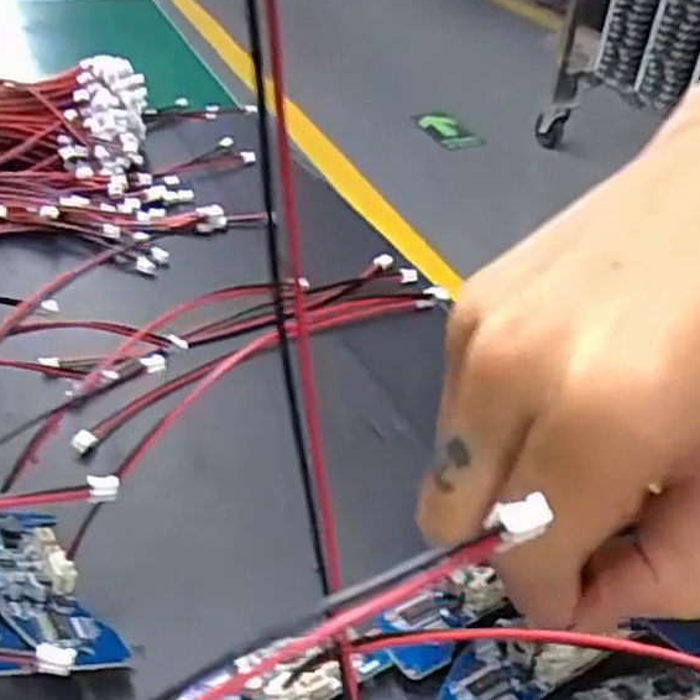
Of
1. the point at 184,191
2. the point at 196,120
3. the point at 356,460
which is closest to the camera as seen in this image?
the point at 356,460

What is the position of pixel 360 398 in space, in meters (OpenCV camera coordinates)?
(0.004, 0.019, 0.322)

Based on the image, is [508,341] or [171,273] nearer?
[508,341]

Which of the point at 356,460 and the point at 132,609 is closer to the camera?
the point at 132,609

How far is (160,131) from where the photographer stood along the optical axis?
0.533m

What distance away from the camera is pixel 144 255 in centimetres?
39.1

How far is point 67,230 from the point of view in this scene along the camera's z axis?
0.402 metres

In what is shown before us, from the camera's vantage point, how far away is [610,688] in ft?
0.701

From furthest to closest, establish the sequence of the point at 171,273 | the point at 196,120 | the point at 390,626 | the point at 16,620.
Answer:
the point at 196,120 > the point at 171,273 > the point at 390,626 > the point at 16,620

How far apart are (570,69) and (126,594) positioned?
2444 millimetres

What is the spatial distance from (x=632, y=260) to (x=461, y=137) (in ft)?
9.043

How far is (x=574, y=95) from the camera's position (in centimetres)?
249.0

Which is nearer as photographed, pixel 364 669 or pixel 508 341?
pixel 508 341

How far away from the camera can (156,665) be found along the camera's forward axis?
0.696ft

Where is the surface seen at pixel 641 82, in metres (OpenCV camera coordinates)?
(0.708, -0.651, 2.300)

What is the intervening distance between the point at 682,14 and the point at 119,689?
2.287m

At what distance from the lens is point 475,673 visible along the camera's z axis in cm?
21.4

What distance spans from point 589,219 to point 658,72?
2.299m

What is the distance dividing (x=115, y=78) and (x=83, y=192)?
7.7cm

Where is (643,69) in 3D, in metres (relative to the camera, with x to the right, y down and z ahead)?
(0.703, -0.670, 2.268)

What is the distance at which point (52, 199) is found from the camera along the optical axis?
1.361 feet

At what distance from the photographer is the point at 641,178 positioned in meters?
0.190

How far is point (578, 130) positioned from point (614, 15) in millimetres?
387
